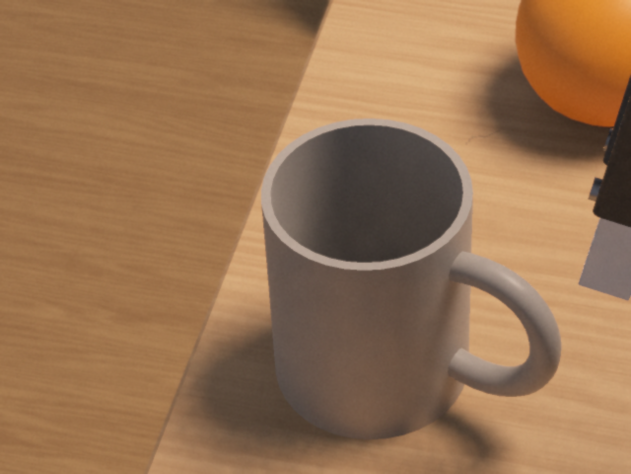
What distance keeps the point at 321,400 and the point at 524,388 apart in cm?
6.7

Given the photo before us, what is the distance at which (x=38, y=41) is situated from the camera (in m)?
2.206

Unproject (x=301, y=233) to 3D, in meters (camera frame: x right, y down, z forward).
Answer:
(-0.005, -0.001, 0.670)

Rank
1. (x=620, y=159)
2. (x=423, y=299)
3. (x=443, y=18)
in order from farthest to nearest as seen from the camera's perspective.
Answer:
(x=443, y=18) > (x=423, y=299) > (x=620, y=159)

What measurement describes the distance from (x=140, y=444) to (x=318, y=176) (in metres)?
1.194

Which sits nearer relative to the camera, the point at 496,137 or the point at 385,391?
the point at 385,391

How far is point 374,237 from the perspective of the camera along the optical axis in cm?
68.6

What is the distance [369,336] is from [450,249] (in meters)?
0.038

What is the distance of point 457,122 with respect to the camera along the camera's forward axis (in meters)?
0.766

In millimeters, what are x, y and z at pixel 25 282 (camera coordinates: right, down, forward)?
(-283, 45, 1963)

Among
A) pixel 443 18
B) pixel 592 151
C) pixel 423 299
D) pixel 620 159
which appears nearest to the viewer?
pixel 620 159

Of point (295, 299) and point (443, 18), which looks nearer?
point (295, 299)

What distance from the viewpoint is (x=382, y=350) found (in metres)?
0.632

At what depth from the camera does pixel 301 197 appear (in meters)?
0.659

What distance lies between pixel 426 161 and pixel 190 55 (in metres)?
1.551

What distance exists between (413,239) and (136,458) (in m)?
1.165

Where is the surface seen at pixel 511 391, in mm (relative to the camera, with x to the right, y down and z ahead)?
(62, 49, 644)

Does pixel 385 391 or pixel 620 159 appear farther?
pixel 385 391

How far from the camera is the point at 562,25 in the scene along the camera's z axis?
2.364 feet

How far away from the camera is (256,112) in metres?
2.116

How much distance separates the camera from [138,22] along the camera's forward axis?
87.48 inches

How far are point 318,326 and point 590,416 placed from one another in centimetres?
10.3

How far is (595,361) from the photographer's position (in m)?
0.684
